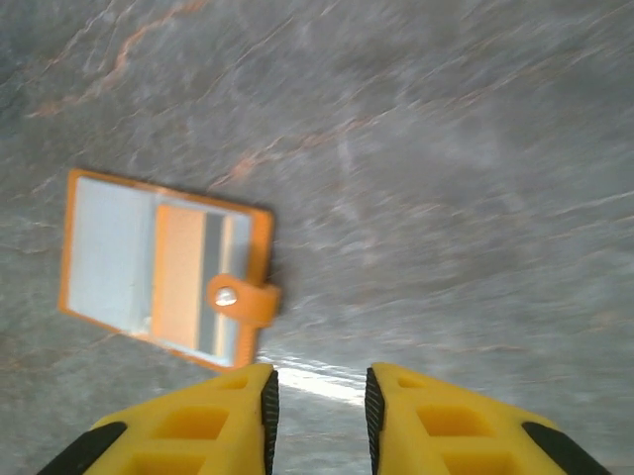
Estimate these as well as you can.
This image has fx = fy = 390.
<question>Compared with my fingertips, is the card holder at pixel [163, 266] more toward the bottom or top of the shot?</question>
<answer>top</answer>
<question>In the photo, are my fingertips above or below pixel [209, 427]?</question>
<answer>above</answer>
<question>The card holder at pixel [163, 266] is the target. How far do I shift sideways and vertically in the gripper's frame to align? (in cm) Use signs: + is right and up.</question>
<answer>-9.7, -5.0</answer>
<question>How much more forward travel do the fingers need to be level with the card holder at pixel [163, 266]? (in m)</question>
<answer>0.137</answer>
